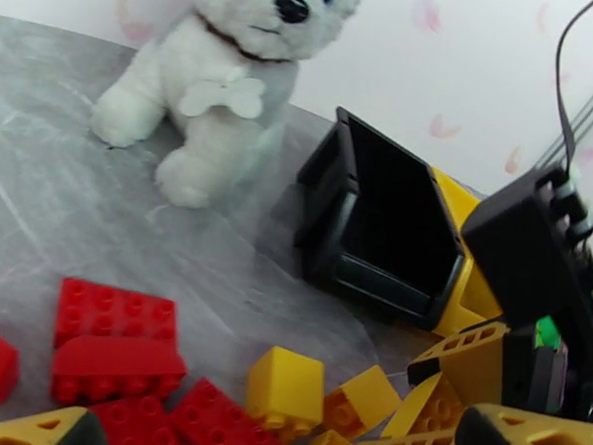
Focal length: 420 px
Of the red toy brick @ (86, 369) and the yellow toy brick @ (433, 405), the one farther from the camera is the yellow toy brick.
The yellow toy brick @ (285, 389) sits 20.1 cm from the camera.
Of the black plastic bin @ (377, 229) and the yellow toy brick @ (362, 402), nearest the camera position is the yellow toy brick.
